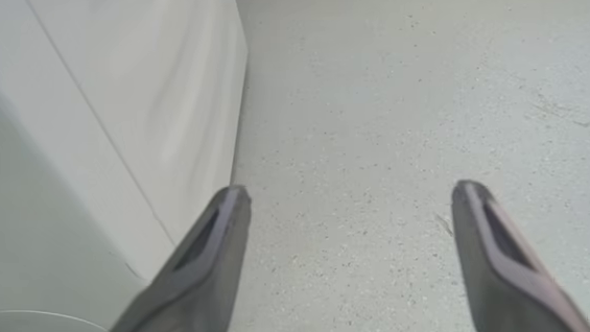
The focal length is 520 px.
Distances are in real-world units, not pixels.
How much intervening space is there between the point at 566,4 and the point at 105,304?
2.505ft

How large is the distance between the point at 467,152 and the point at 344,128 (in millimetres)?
158

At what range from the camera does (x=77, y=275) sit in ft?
1.141

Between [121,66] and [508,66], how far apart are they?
1.796 ft

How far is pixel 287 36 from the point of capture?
0.805 m

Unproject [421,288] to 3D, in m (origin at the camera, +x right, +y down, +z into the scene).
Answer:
(0.124, 0.121, 0.509)

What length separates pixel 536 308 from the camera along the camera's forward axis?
2.79 inches

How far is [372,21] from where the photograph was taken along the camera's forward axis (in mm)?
800

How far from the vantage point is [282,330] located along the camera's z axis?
1.652 feet

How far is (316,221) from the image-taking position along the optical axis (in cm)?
57.7

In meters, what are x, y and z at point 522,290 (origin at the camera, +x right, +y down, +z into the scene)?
(0.033, 0.018, 0.074)

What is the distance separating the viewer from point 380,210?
0.575m

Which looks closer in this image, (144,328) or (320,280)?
(144,328)

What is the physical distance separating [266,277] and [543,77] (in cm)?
45.5

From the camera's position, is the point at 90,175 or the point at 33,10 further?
the point at 90,175

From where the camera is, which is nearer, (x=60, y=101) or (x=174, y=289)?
(x=174, y=289)

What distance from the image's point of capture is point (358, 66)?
0.738 m

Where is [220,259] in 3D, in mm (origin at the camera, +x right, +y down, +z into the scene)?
(-12, 15, 89)

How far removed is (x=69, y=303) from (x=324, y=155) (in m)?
0.338

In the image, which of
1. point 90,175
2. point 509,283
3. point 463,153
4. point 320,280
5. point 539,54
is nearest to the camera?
point 509,283

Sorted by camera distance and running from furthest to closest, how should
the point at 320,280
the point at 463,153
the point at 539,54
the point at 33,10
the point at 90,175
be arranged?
1. the point at 539,54
2. the point at 463,153
3. the point at 320,280
4. the point at 90,175
5. the point at 33,10

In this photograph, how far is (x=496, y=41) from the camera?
731mm

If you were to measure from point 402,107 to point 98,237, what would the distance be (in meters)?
0.456
